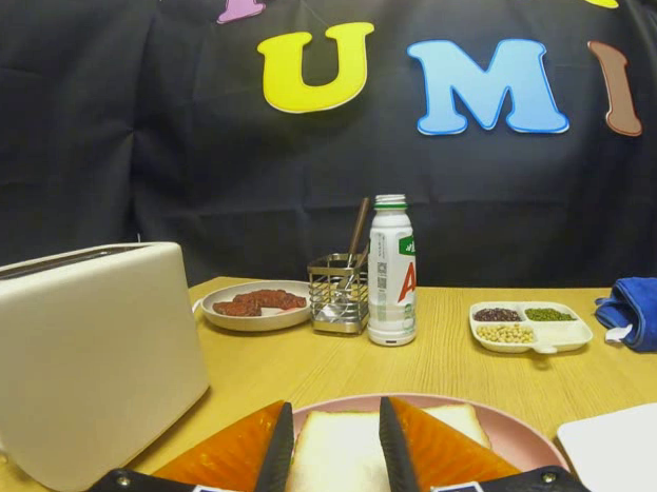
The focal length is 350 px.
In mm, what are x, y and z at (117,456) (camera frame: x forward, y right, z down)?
(165, -154, 168)

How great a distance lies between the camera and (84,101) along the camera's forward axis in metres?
0.732

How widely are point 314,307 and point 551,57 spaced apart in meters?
0.868

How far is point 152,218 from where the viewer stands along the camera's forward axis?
952 millimetres

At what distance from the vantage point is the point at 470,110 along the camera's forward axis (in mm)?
681

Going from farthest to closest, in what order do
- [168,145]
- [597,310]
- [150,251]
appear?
1. [168,145]
2. [597,310]
3. [150,251]

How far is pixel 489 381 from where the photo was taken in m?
0.297

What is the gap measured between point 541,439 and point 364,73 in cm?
87.0

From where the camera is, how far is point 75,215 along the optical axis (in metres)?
0.766

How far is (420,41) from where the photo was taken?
0.698m

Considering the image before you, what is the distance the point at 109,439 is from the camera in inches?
6.45

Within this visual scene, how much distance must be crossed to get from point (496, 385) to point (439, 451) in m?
0.256

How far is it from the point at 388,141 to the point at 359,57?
283 mm

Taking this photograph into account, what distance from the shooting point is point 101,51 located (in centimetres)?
72.4

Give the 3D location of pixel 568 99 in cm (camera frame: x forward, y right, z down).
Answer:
(59.7, 56.1, -41.3)

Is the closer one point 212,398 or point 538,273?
point 212,398

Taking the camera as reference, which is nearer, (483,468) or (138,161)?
(483,468)

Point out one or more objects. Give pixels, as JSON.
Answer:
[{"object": "white bread slice", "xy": [340, 473]}]
